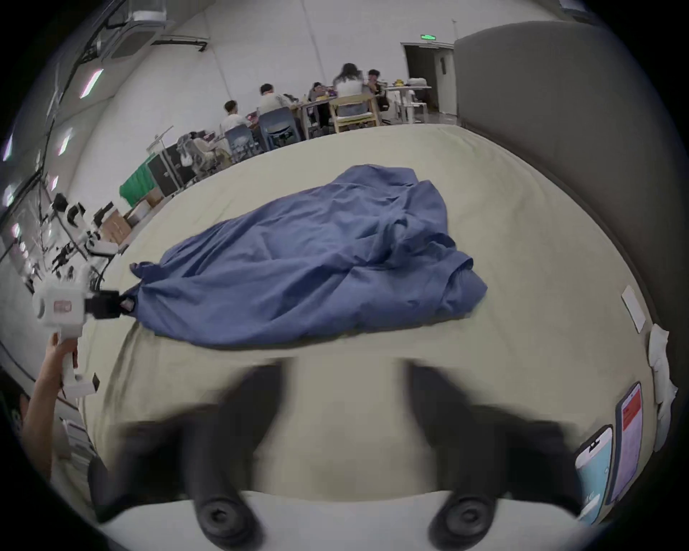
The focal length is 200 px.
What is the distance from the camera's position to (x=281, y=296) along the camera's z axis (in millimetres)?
238

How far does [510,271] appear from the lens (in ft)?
0.672

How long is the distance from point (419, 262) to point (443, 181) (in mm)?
265

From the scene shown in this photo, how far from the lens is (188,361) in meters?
0.213

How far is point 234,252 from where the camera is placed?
338mm

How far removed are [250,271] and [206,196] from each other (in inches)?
27.87

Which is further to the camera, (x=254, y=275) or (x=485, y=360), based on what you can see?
(x=254, y=275)

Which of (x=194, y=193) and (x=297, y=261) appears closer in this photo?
(x=297, y=261)

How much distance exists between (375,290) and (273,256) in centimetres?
17.2

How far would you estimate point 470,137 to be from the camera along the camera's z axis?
59.1 cm

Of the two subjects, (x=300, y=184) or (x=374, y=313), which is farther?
(x=300, y=184)

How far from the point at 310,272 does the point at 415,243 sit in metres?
0.126

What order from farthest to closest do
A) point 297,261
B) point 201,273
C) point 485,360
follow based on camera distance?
1. point 201,273
2. point 297,261
3. point 485,360

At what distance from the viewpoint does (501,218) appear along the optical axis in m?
0.267

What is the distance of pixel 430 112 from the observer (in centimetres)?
448.5

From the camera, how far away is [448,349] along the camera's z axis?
170 mm

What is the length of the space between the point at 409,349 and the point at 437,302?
0.052 m

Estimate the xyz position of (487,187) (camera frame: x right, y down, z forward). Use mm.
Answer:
(297, -183, 332)

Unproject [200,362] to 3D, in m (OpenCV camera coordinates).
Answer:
(-0.189, 0.113, 0.210)

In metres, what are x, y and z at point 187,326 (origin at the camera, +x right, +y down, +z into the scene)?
(-0.241, 0.077, 0.249)

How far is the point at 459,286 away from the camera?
0.185 m

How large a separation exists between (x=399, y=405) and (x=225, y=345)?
20.8cm

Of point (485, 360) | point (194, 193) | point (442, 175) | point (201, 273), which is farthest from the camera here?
point (194, 193)
